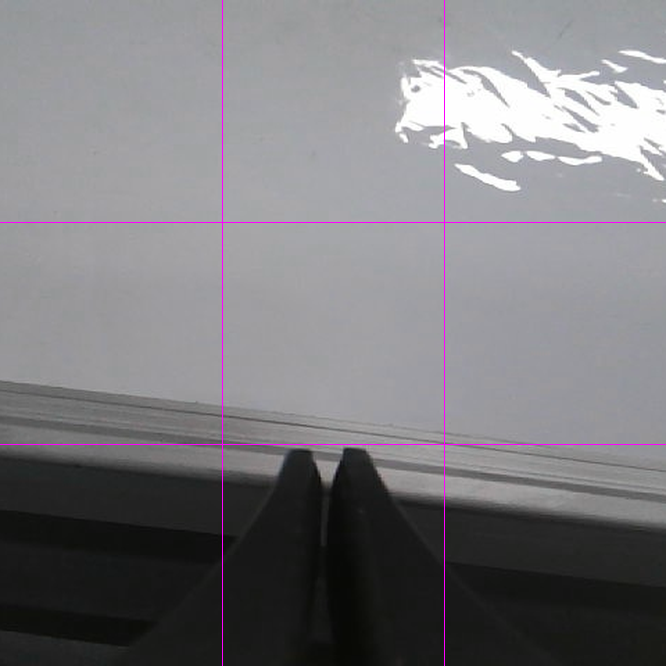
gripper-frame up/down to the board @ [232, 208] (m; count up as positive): +0.026
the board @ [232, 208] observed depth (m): 0.208
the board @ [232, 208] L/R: left
